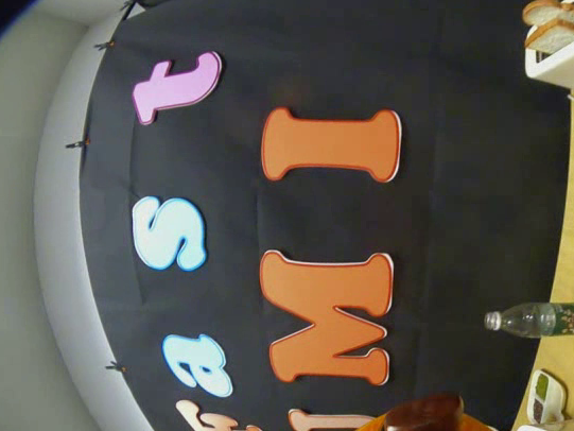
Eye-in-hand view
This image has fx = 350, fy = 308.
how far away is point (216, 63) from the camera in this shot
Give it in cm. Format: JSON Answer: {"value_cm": 77.2}
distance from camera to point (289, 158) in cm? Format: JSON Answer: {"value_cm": 74.3}
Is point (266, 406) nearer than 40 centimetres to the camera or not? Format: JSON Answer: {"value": false}
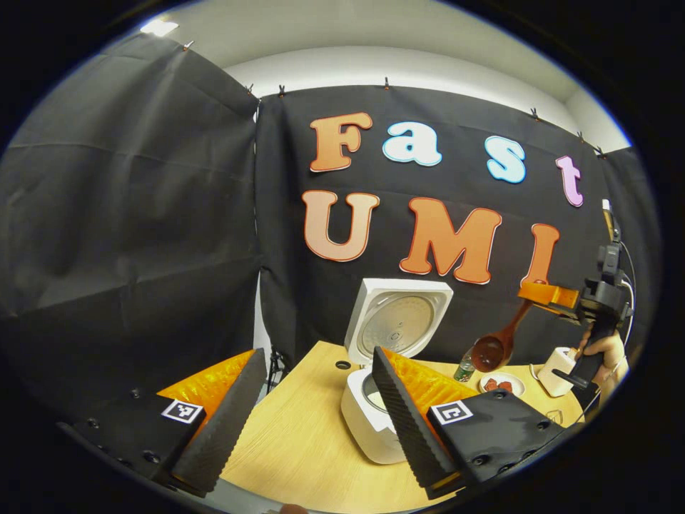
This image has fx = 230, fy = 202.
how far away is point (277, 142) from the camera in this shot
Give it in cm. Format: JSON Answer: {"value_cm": 92.0}
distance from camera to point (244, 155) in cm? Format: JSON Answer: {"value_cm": 86.1}
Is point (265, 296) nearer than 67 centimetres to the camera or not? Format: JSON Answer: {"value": false}
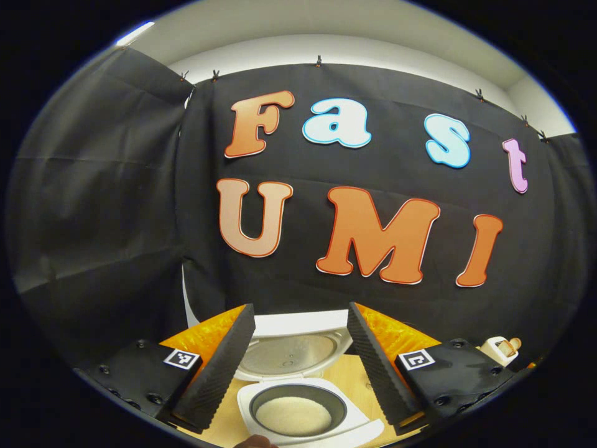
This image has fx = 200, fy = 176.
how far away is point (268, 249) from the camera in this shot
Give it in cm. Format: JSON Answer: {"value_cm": 62.5}
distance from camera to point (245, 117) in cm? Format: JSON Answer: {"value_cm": 65.1}
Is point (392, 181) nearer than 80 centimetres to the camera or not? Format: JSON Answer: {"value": true}
